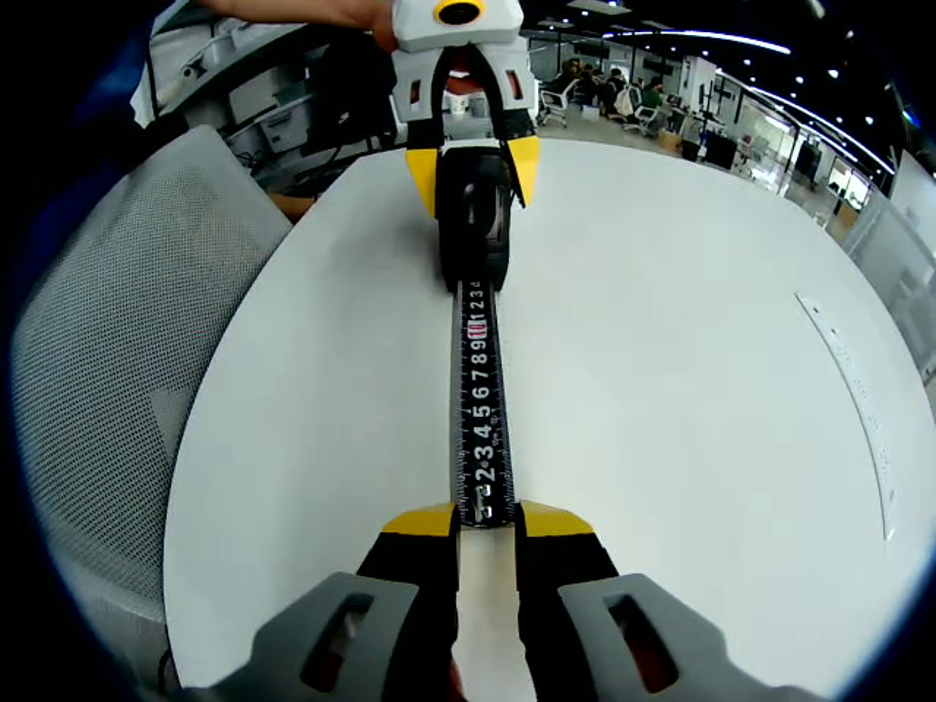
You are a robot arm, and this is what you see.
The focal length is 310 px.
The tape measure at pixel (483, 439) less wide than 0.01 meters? Nope.
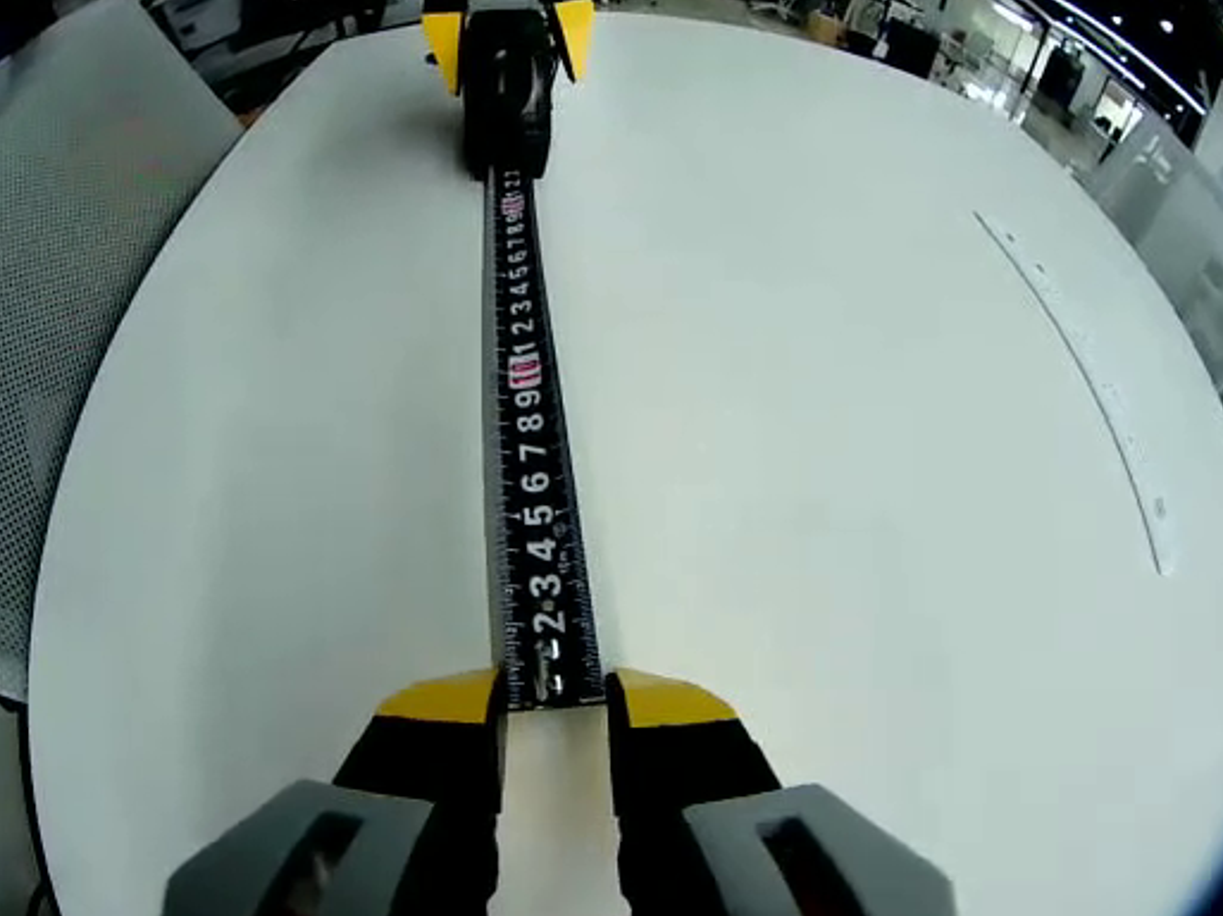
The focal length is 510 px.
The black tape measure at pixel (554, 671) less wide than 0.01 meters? Nope.
